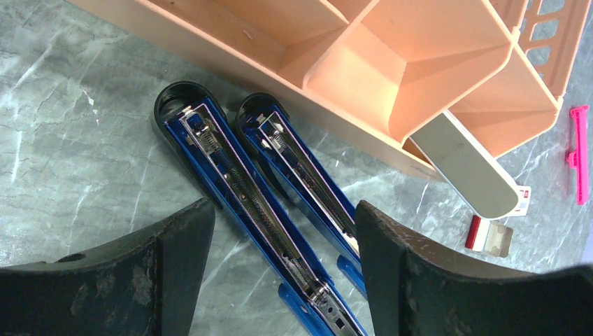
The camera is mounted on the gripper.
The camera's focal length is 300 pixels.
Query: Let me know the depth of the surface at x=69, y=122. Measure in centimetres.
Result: The range from the camera to the surface at x=69, y=122 is 12.8 centimeters.
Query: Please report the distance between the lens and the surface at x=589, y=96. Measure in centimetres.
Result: The depth of the surface at x=589, y=96 is 50.0 centimeters.
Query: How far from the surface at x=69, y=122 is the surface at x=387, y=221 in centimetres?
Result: A string stretched from the surface at x=387, y=221 to the surface at x=69, y=122 would measure 13.7 centimeters.
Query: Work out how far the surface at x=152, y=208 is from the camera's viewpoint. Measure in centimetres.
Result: The surface at x=152, y=208 appears at a camera distance of 15.1 centimeters.
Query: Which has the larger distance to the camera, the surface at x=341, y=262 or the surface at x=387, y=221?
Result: Of the two, the surface at x=341, y=262 and the surface at x=387, y=221, the farther is the surface at x=341, y=262.
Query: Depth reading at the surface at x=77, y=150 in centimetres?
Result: The camera is separated from the surface at x=77, y=150 by 13.0 centimeters.
